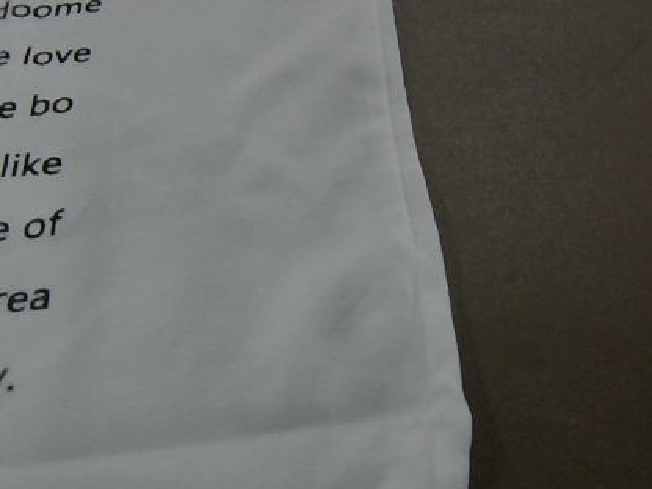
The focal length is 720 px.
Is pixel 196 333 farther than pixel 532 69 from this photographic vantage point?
No

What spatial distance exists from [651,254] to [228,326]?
0.113 meters

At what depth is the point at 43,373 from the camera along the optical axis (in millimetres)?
189

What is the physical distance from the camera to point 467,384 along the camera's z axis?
18.0 centimetres

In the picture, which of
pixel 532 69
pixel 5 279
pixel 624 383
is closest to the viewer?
pixel 624 383

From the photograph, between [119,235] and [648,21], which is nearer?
[119,235]

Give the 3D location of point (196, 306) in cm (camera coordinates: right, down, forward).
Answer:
(-3.4, 1.6, 19.4)

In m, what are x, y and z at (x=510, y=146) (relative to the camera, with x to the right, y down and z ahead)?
(0.054, -0.029, 0.212)

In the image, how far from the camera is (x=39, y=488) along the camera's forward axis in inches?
6.91

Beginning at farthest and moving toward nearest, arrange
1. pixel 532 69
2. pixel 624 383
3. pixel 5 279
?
pixel 532 69 → pixel 5 279 → pixel 624 383

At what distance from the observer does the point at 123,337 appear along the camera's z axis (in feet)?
0.630

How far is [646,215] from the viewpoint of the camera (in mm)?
197

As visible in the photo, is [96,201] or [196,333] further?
[96,201]

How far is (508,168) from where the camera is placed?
20.8cm

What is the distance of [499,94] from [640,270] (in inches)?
2.67

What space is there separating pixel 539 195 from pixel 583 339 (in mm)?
43

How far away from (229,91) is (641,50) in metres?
0.130

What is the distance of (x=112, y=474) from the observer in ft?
0.576

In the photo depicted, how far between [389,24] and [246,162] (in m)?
0.069

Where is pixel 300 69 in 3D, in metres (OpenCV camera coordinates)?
(-0.008, -0.056, 0.230)

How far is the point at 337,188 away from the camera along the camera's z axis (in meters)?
0.207

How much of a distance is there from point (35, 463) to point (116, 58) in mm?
131

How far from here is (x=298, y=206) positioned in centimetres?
20.6
